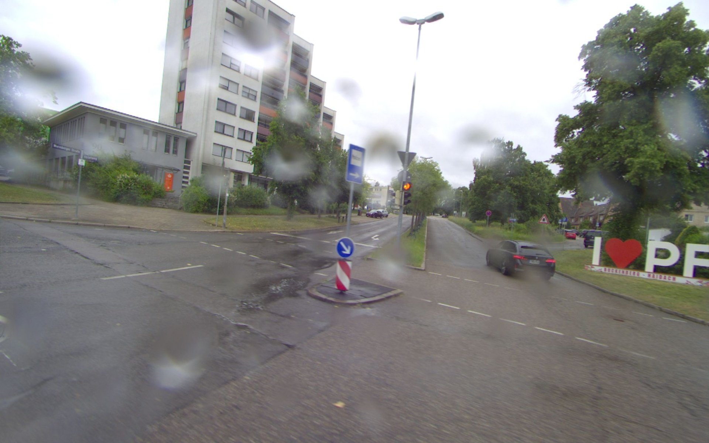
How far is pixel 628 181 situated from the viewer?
77.2 ft

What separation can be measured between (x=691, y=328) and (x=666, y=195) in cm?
1535

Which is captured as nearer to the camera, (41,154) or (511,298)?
(511,298)

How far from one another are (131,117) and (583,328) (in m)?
43.0

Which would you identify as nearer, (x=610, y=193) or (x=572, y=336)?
(x=572, y=336)

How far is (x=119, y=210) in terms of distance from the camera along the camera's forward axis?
22762 mm

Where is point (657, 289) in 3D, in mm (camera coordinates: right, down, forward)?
(11430, 2137, 13826)

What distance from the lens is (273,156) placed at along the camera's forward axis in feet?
91.6

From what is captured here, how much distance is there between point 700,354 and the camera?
22.5 ft

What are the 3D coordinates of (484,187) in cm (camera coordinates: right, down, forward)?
(2024, -672, 5763)

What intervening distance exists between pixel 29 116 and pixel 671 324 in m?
61.7

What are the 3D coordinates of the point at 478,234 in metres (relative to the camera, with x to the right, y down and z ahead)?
(15.94, 0.34, 47.71)

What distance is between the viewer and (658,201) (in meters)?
22.8

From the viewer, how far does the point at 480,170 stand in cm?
5947

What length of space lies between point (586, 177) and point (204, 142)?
127 feet

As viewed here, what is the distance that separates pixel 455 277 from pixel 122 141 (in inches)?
1527

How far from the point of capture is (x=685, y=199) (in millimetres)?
19520

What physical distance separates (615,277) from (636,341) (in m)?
10.8

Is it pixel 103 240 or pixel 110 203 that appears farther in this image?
pixel 110 203

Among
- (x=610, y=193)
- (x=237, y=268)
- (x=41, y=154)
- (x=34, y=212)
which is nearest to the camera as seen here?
(x=237, y=268)

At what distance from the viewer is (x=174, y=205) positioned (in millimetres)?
29745

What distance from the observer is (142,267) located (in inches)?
327

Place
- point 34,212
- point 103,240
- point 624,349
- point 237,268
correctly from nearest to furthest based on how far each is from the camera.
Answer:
point 624,349
point 237,268
point 103,240
point 34,212
